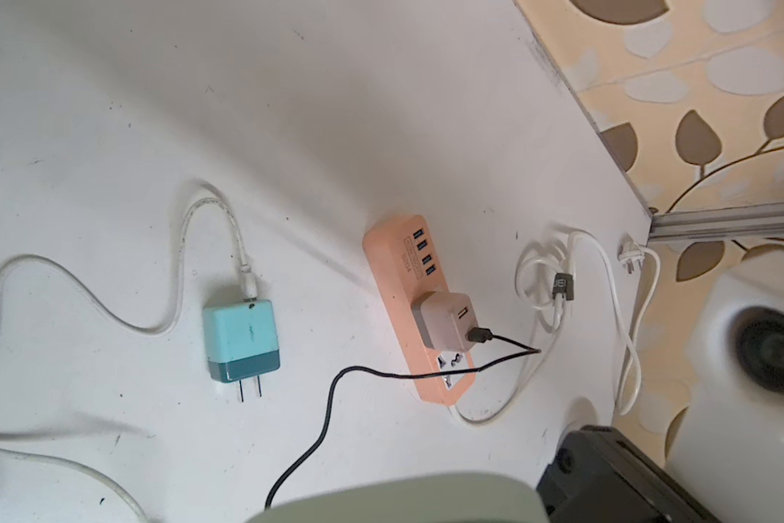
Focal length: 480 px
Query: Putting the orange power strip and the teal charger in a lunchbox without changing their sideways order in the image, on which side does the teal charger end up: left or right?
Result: left
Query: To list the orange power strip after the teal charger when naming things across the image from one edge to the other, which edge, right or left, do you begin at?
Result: left
